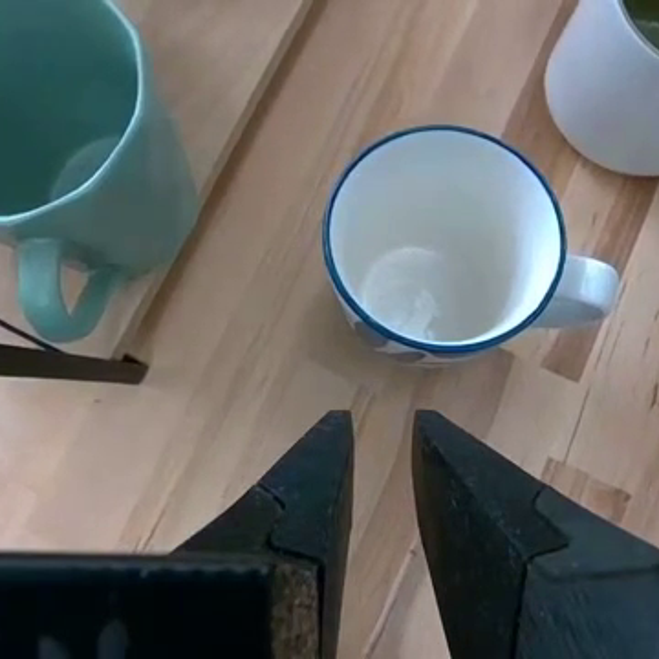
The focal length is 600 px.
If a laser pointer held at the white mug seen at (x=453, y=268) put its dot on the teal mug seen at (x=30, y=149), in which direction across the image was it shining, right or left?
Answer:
Left.
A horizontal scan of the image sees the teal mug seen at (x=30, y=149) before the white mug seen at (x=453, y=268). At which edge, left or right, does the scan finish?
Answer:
Right.
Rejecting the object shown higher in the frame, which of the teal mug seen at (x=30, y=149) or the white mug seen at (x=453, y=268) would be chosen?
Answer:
The white mug.
